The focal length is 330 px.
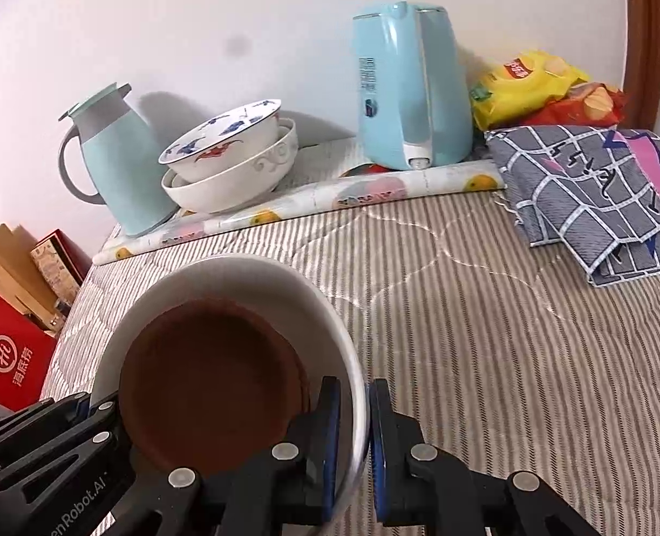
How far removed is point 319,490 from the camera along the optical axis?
0.208 feet

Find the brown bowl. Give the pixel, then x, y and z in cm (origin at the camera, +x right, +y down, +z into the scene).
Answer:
(208,389), at (-4.8, 4.5, 11.5)

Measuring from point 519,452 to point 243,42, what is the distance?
1.861 ft

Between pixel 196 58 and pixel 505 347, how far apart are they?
1.788 ft

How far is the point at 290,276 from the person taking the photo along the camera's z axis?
0.393 feet

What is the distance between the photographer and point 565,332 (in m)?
0.212

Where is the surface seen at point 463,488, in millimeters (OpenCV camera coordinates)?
(29, 48, 57)

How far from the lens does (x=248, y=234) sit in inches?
15.36

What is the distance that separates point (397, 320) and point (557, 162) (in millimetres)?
232

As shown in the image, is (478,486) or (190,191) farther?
(190,191)

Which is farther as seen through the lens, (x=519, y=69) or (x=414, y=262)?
(x=519, y=69)

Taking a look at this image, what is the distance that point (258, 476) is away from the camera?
6.4cm

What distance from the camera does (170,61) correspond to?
1.325 ft

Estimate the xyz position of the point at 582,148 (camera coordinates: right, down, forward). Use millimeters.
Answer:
(259, -136, 259)

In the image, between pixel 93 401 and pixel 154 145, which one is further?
pixel 154 145

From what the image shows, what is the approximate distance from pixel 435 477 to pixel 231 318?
0.294 feet

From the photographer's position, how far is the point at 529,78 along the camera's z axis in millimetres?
322

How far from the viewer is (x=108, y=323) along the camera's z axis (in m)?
0.368
